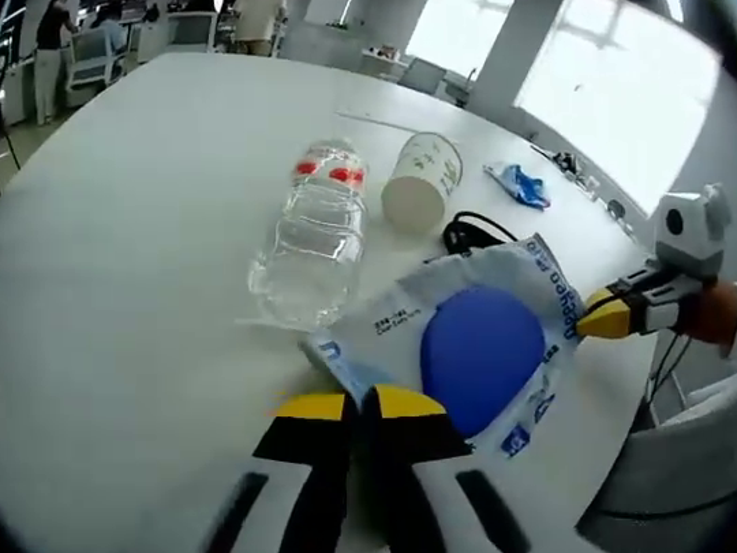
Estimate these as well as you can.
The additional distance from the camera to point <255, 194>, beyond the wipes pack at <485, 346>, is 66 mm.
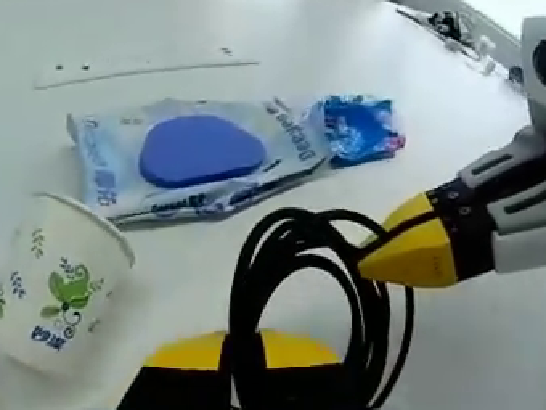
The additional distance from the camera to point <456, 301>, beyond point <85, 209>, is 122 mm.
